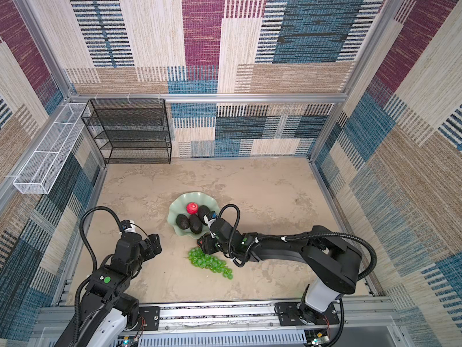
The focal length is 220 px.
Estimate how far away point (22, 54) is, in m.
0.71
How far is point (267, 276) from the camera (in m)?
0.84
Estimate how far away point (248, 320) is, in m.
0.75
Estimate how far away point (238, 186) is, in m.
1.12
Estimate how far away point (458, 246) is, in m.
0.56
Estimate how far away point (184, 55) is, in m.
0.84
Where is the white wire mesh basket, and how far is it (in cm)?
(37, 175), 71.4 cm
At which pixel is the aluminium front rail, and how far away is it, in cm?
(248, 324), 73.9 cm
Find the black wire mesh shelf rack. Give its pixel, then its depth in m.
(125, 131), 1.127 m
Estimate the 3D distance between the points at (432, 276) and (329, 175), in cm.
58.9
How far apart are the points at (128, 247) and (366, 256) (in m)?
0.93
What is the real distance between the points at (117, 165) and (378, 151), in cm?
119.4
